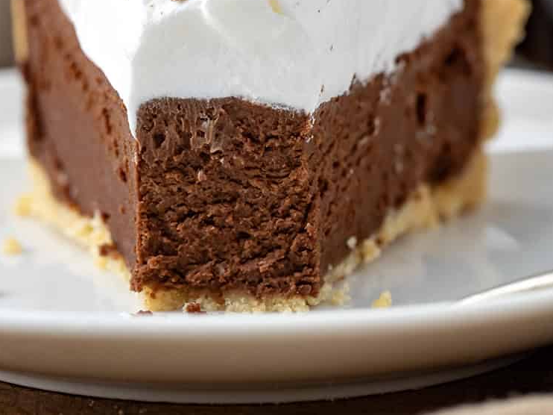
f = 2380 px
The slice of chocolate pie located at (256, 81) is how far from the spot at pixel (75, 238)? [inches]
2.8in
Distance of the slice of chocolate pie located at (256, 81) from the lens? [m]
0.447m
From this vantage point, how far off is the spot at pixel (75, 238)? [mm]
497mm
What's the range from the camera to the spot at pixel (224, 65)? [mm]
446mm
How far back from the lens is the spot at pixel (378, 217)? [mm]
496mm
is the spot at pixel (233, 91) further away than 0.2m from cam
Yes
